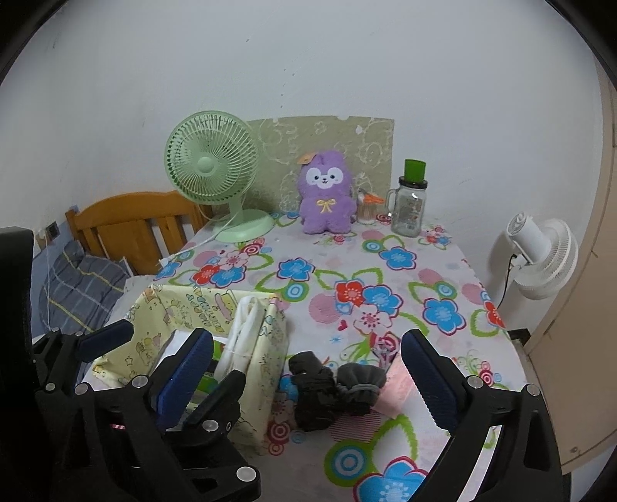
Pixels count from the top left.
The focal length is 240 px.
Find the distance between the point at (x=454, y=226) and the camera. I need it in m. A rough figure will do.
0.67 m

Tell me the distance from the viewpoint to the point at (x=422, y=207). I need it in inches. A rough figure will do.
20 in

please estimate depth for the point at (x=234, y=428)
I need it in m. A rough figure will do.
0.16 m

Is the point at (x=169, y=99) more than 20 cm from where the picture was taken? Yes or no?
yes

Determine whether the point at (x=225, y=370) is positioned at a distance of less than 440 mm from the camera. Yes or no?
yes

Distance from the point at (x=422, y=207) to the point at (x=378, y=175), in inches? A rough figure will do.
7 in

